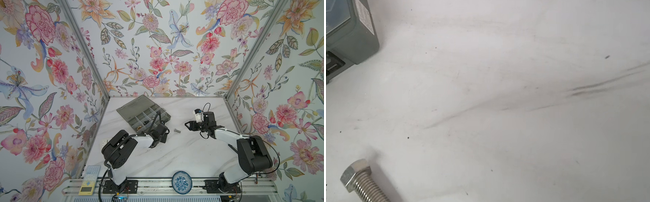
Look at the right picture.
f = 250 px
- Which is at a greater distance from the camera, the silver bolt at pixel (x=369, y=197) or the spot at pixel (x=389, y=20)?
= spot at pixel (x=389, y=20)
- Can you measure the silver bolt at pixel (x=369, y=197) to the spot at pixel (x=532, y=91) (mm)? Roughly is fine.
= 139
- depth from camera for the spot at pixel (x=503, y=171)
Report lengths in mm. Roughly is fine.
= 178
- How far is the spot at pixel (x=427, y=157) from me, looking through this camera (mm)? Roughly is fine.
= 188
- How far does the camera sit from the spot at pixel (x=532, y=91) (mm)? Roughly is fine.
= 191
- What depth does the camera see the spot at pixel (x=408, y=188) at (mm)? Roughly is fine.
= 184
